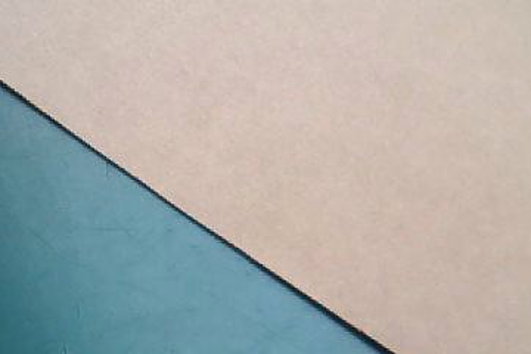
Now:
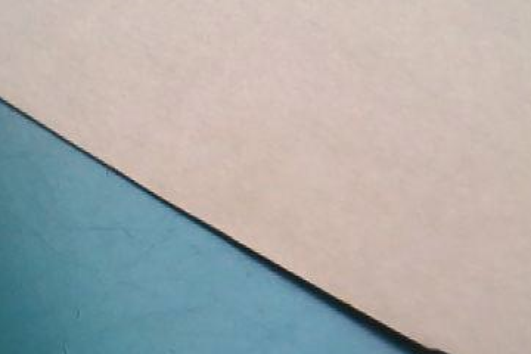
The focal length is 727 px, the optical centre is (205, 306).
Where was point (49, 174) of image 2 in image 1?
[49, 175]
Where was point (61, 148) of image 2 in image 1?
[61, 149]
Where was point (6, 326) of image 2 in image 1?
[7, 326]
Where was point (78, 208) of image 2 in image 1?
[79, 209]
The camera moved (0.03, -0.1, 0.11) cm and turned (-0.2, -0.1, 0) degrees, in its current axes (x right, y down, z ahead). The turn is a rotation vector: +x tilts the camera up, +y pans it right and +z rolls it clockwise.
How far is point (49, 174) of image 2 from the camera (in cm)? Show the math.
Same point in image 1: (49, 175)
Lens distortion: small
Without the rotation = (49, 175) rotated by (0.2, 0.1, 0) degrees = (50, 172)
Parallax in y = 172 − 174 = -2 px, too small to triangulate
Depth ≈ 24.9 cm
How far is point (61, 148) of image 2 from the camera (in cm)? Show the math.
Same point in image 1: (61, 149)
Lens distortion: small
Without the rotation = (61, 149) rotated by (0.2, 0.1, 0) degrees = (62, 146)
Parallax in y = 146 − 148 = -2 px, too small to triangulate
Depth ≈ 25.2 cm
